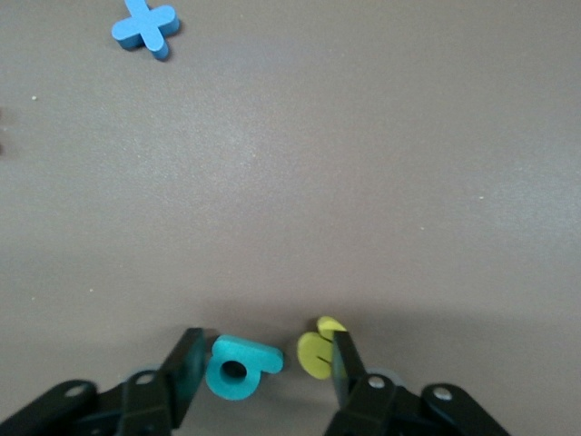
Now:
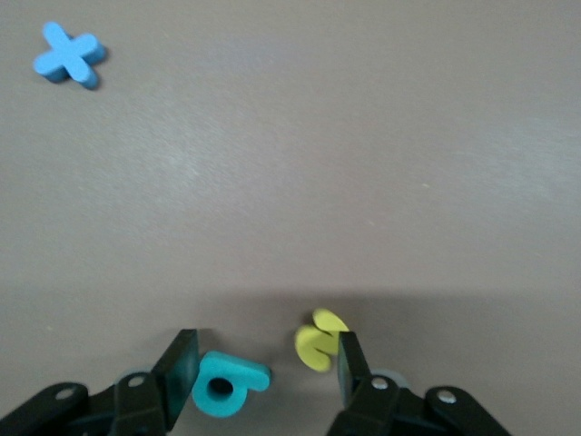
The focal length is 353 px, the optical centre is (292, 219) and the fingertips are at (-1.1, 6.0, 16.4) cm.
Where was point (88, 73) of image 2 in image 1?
[161, 43]
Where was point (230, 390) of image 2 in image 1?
[243, 373]
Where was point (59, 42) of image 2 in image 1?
[139, 10]
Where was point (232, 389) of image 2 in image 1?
[246, 371]
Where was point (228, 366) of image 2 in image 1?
[241, 349]
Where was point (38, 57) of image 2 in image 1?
[117, 23]
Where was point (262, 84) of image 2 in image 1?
[331, 75]
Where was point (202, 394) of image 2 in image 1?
[216, 377]
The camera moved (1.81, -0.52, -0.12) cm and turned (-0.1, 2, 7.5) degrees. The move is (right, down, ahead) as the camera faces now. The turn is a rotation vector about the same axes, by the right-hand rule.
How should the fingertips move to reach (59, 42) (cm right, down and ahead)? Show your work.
Match in image 1: (139, 10)
Lens distortion: small
With the camera's turn undone = (139, 10) rotated by (0.1, -2, -7.5) degrees = (97, 29)
Shift in x = 97 - 59 = 38 px
Pixels from centre = 97 - 292 = -195 px
Depth = (focal length * move right - pixels from centre * move ahead) / shift = (353 * 1.81 - (-195) * (-0.12)) / 38 = (638.93 - 23.4) / 38 = 615.53 / 38 = 16.2 cm
Right of the camera ≈ -10.9 cm
Down from the camera ≈ -8.3 cm
Offset = (right, down, depth) - fingertips = (-10.9, -8.3, 16.2) - (-1.1, 6.0, 16.4) = (-9.8, -14.3, -0.2) cm
Between the fingers? no
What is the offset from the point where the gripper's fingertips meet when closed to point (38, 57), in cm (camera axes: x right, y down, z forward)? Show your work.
Match in image 1: (117, 23)
Lens distortion: small
With the camera's turn undone = (117, 23) rotated by (0.1, -2, -7.5) degrees = (76, 44)
Shift in x = 76 - 38 = 38 px
Pixels from centre = 76 - 292 = -216 px
Depth = (focal length * move right - pixels from centre * move ahead) / shift = (353 * 1.81 - (-216) * (-0.12)) / 38 = (638.93 - 25.92) / 38 = 613.01 / 38 = 16.1 cm
Right of the camera ≈ -11.8 cm
Down from the camera ≈ -7.5 cm
Offset = (right, down, depth) - fingertips = (-11.8, -7.5, 16.1) - (-1.1, 6.0, 16.4) = (-10.7, -13.5, -0.3) cm
Between the fingers? no
